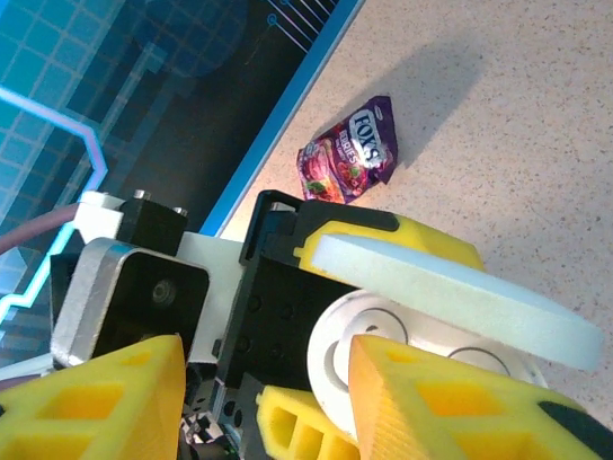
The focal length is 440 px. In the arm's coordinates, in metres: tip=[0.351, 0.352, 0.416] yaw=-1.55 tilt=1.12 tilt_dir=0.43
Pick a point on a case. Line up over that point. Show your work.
Case: pixel (331, 327)
Where the gripper would land: (579, 417)
Offset right in the image ≈ -0.004 m
Offset up in the image ≈ 0.012 m
Image right, in the arm's axes = (cos(yaw), sin(yaw)) = (cos(-1.55), sin(-1.55)) = (0.021, -1.000)
Image up, in the arm's axes = (-sin(yaw), cos(yaw)) = (1.000, 0.021)
Move = offset right × image right + offset up × image up = -0.004 × (0.021, -1.000) + 0.012 × (1.000, 0.021) = (0.012, 0.004) m
Goal = tip + move = (0.351, 0.352) + (0.012, 0.004) = (0.363, 0.356) m
Distance to move = √(0.012² + 0.004²) = 0.013 m
Lined up before the move (within 0.02 m)? 0.013 < 0.02, so yes
